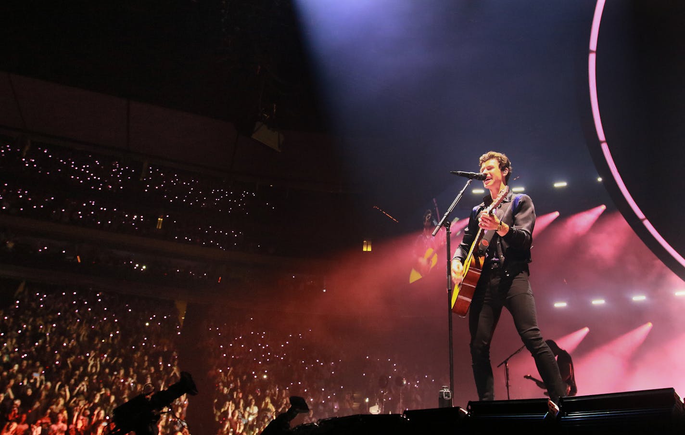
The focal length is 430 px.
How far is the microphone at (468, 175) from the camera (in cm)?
332.2
